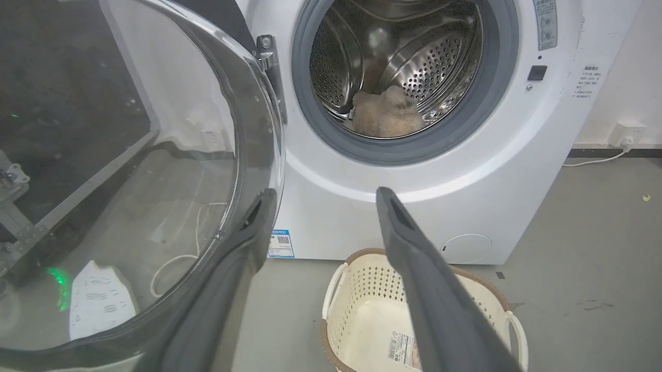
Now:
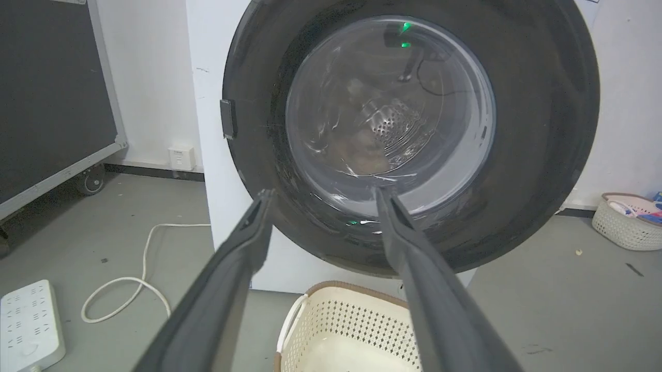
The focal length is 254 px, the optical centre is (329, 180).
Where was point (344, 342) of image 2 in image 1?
[388, 304]
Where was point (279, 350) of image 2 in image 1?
[324, 317]
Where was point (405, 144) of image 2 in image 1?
[441, 96]
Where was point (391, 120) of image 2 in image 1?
[422, 70]
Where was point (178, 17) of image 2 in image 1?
out of view
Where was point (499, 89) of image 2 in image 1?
moved
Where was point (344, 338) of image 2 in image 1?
[388, 301]
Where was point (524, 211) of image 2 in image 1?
moved
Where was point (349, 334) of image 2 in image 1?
[392, 296]
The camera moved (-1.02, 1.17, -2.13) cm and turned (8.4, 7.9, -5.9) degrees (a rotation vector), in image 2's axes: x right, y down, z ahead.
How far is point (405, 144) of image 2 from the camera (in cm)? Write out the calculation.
In image 1: (441, 96)
Lens distortion: small
Corrected for the turn = (441, 96) rotated by (-8.4, -7.9, 5.9) degrees = (404, 148)
Parallax in y = 148 − 144 = 4 px, too small to triangulate
Depth ≈ 47.9 cm
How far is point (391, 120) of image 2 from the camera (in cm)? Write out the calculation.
In image 1: (422, 70)
Lens distortion: small
Corrected for the turn = (422, 70) rotated by (-8.4, -7.9, 5.9) degrees = (389, 123)
Parallax in y = 123 − 120 = 3 px, too small to triangulate
Depth ≈ 46.1 cm
